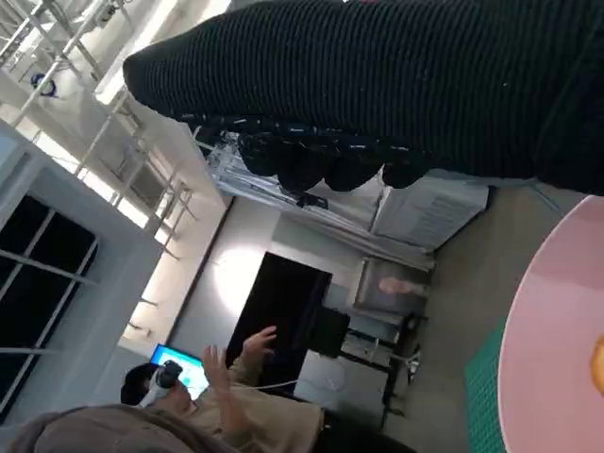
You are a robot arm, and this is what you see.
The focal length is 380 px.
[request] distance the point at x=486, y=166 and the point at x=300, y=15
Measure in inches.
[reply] approximately 1.9 inches
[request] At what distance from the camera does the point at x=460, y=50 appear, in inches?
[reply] approximately 2.6 inches
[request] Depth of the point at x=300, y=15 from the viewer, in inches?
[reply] approximately 3.1 inches
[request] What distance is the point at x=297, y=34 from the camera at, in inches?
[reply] approximately 3.0 inches
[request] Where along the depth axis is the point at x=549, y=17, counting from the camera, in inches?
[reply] approximately 2.3 inches
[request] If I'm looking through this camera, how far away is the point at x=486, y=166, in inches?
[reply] approximately 2.8 inches
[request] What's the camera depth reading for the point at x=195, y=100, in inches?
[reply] approximately 3.4 inches
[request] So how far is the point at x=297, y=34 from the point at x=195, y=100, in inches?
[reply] approximately 1.1 inches
